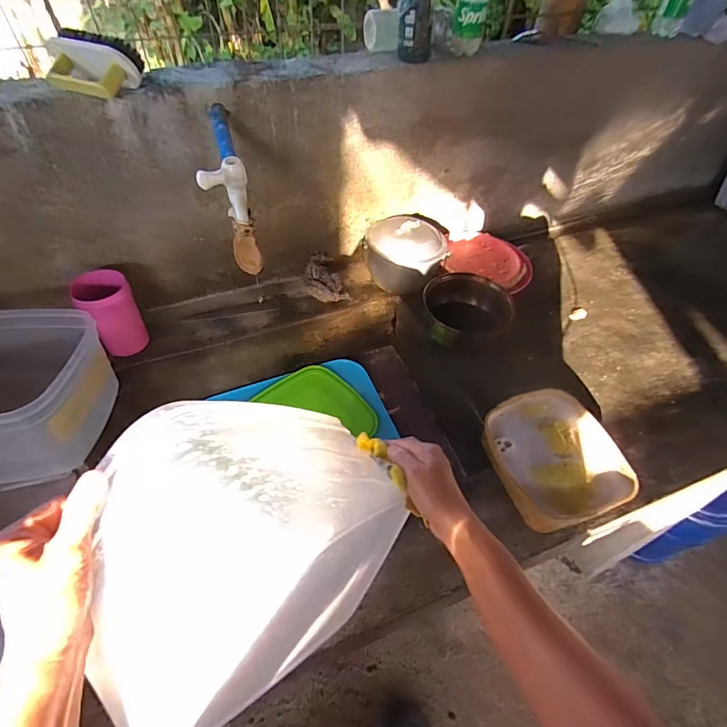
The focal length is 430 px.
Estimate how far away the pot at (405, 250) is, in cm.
91.2
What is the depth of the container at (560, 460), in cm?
66.9
